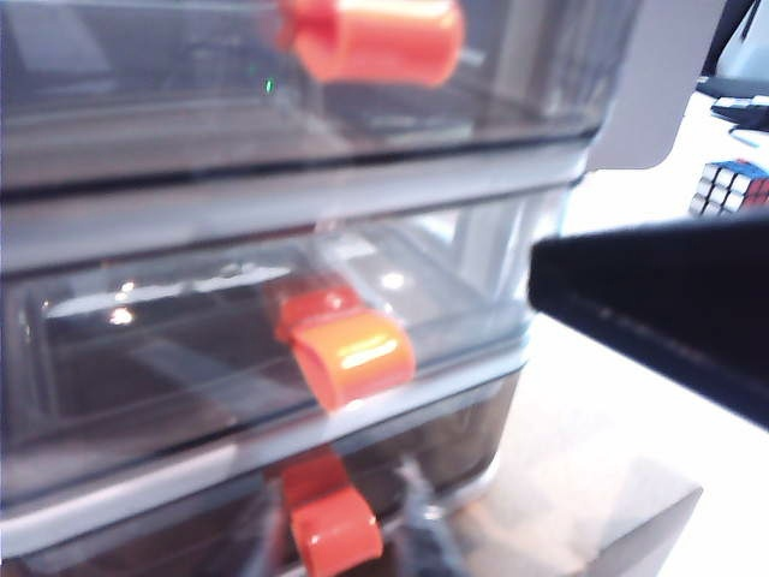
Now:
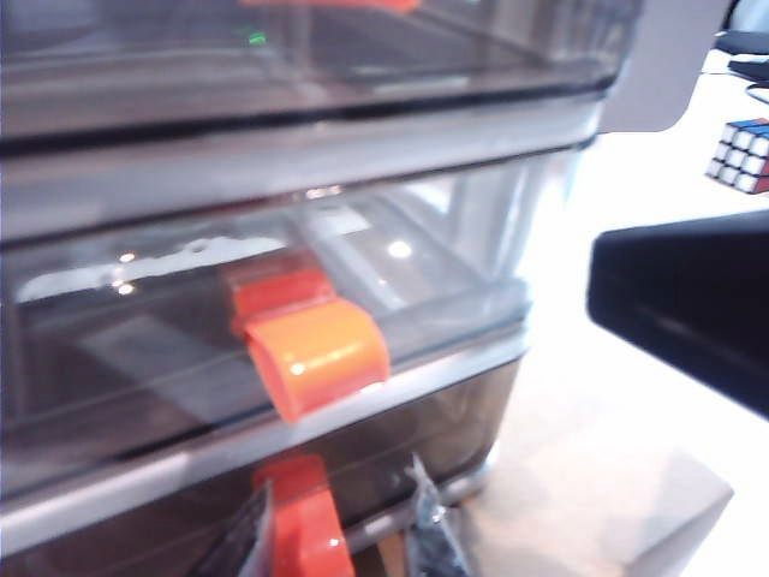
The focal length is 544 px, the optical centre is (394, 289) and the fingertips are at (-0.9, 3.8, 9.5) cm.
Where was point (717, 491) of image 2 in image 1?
[686, 489]
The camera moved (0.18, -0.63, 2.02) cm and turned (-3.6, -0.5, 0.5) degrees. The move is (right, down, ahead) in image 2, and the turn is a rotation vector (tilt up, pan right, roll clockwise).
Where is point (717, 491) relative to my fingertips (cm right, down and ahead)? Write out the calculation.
In image 1: (686, 489)
Lens distortion: small
With the camera's turn undone = (686, 489) rotated by (3.6, 0.5, -0.5) degrees = (688, 449)
Shift in y = 449 - 491 = -42 px
Pixels from centre = 449 - 289 = 160 px
Depth = (focal length * move down - pixels from centre * move ahead) / shift = (544 * (-0.63) - 160 * 2.02) / (-42) = (-342.72 - 323.2) / (-42) = -665.92 / (-42) = 15.9 cm
Right of the camera = (x - centre x) * depth / focal length = (717 - 394) * 15.9 / 544 = 9.4 cm
Down from the camera = (y - centre y) * depth / focal length = (491 - 289) * 15.9 / 544 = 5.9 cm
Offset = (right, down, depth) - fingertips = (9.4, 5.9, 15.9) - (-0.9, 3.8, 9.5) = (10.3, 2.1, 6.4) cm
If I closed now, would that point be between the fingertips? no
